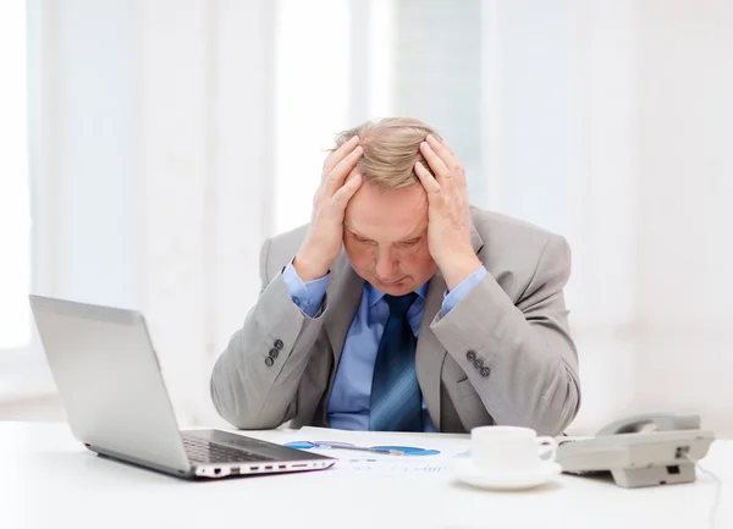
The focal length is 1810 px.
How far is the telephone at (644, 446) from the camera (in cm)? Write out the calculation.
Opposite edges: (555, 457), (712, 442)
Real size parallel to the image plane ≈ 19.8 cm
Apparent size = √((712 − 555)² + (457 − 442)²) = 158 px
Distance = focal length × real size ÷ apparent size = 1810 × 19.8 ÷ 158 = 226.8 cm
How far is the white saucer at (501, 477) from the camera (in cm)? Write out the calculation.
Opposite edges: (453, 472), (560, 474)
Real size parallel to the image plane ≈ 13.2 cm
Apparent size = √((560 − 453)² + (474 − 472)²) = 107 px
Distance = focal length × real size ÷ apparent size = 1810 × 13.2 ÷ 107 = 223.3 cm
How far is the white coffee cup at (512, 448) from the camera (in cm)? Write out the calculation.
Opposite edges: (470, 448), (555, 448)
Real size parallel to the image plane ≈ 10.5 cm
Apparent size = 555 − 470 = 85 px
Distance = focal length × real size ÷ apparent size = 1810 × 10.5 ÷ 85 = 223.6 cm
